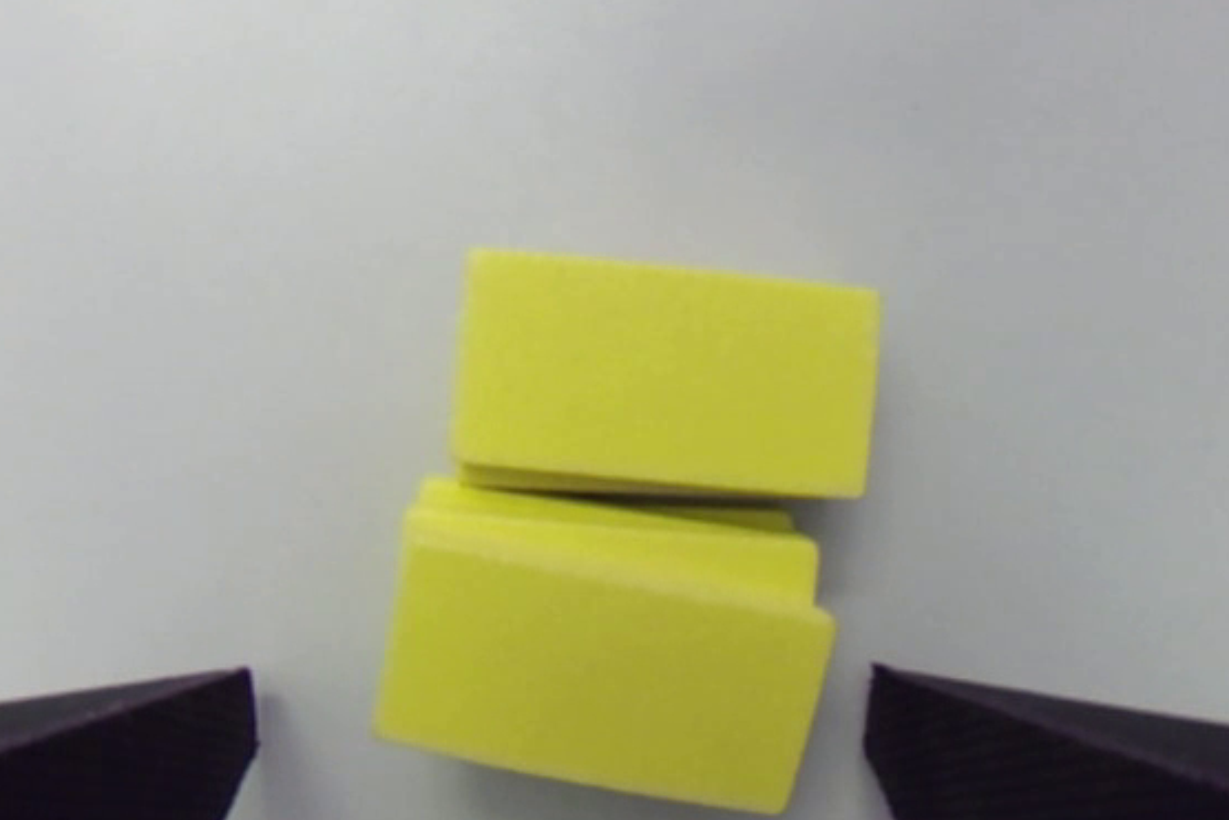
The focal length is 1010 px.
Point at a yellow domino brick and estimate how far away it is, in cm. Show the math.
Pixel: (659, 379)
Edge pixels: (459, 364), (871, 403)
Span in pixels = √((871 - 459)² + (403 - 364)²) = 414 px
Actual span ≈ 4.1 cm
Depth = focal length · actual span / span in pixels = 1010 · 4.1 / 414 = 10.0 cm
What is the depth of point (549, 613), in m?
0.094
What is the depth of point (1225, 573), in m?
0.114
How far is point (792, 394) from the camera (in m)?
0.098
